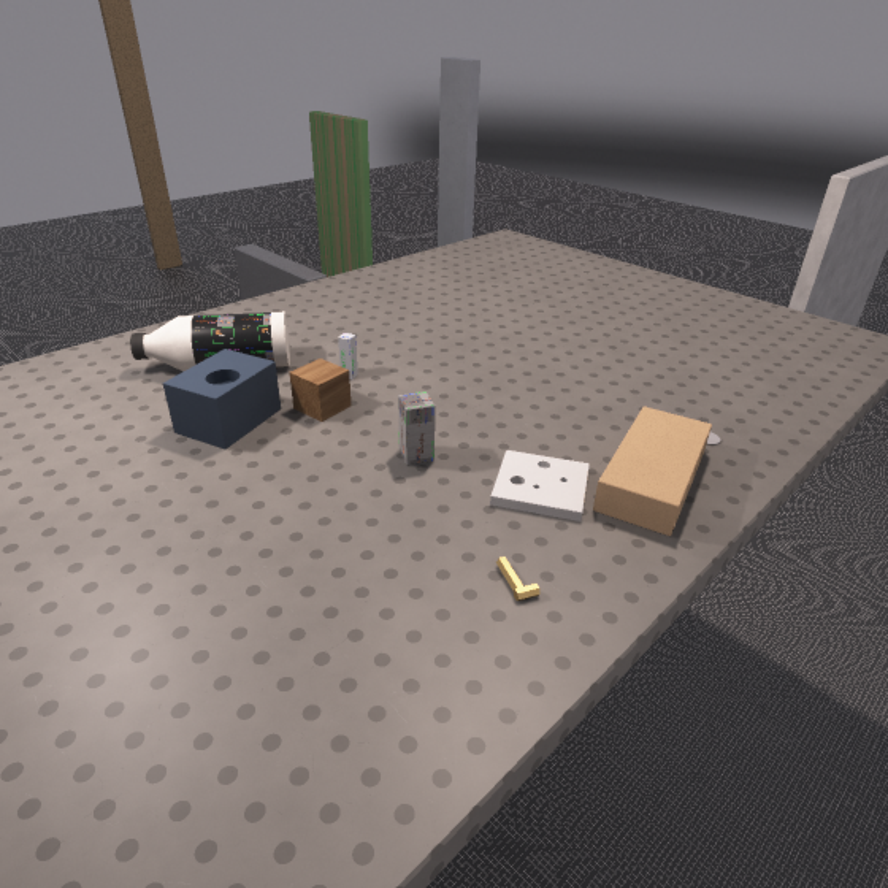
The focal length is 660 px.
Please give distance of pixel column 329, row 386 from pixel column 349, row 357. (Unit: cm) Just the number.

8.6

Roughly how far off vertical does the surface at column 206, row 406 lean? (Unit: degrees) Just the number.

0

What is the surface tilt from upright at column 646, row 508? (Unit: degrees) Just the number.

0

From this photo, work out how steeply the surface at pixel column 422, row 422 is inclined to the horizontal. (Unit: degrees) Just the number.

90

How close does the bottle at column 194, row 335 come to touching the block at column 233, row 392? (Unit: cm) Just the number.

4.0

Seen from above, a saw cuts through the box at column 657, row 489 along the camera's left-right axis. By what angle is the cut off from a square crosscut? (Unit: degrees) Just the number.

28

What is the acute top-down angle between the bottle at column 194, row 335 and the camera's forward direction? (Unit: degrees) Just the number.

79

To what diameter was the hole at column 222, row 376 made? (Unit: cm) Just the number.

3.3

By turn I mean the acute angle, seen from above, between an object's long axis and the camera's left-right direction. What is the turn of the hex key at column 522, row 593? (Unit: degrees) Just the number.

70

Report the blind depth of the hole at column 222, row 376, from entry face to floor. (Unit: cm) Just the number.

1.4

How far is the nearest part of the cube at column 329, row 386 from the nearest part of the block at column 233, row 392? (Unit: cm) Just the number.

1.3

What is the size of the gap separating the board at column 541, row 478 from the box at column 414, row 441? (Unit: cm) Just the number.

6.5

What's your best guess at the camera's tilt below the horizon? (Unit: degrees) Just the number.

33

